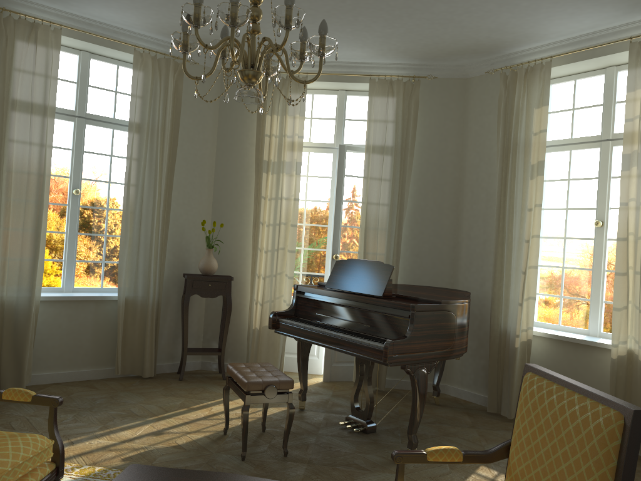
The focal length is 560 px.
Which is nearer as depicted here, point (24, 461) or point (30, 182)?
point (24, 461)

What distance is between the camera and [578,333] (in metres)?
5.31

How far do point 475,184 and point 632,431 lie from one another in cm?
447

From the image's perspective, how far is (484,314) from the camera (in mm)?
5798

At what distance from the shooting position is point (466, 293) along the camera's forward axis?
514cm

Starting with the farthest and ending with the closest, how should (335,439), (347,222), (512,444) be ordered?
(347,222), (335,439), (512,444)

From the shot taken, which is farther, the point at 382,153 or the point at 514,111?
the point at 382,153

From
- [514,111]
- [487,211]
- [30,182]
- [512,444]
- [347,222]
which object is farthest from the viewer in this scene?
[347,222]

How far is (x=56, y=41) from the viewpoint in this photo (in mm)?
5220

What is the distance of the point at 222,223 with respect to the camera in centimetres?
610

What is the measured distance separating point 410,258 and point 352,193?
0.99m

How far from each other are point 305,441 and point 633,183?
341 centimetres

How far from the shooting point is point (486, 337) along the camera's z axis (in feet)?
18.9

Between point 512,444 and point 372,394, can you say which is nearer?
point 512,444

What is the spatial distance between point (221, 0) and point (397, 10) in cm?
154

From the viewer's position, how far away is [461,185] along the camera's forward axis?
241 inches

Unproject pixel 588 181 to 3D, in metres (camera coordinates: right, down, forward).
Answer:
(2.58, -0.56, 5.34)

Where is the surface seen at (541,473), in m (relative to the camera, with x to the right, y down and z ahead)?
(0.82, 0.87, 2.06)

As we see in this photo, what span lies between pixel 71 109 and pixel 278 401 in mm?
3849

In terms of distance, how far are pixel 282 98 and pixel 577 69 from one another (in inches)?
120

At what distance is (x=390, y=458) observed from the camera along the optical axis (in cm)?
409

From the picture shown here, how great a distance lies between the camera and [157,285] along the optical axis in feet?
19.5

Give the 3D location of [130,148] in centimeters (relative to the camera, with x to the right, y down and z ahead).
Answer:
(-195, -95, 568)
